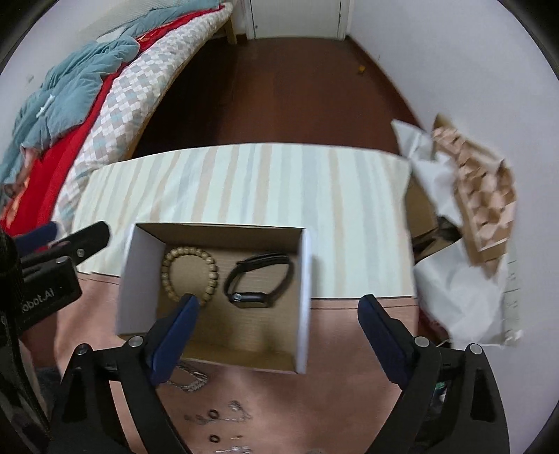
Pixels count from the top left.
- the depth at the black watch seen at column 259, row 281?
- Roughly 23.2 centimetres.
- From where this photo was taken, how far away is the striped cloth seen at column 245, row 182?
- 27.7 centimetres from the camera.
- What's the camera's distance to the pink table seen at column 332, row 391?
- 18.8 centimetres, roughly.
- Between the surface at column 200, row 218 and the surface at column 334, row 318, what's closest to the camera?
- The surface at column 334, row 318, I think.
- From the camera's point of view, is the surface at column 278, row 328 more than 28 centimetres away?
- no
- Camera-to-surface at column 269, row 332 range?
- About 21.5 centimetres from the camera.
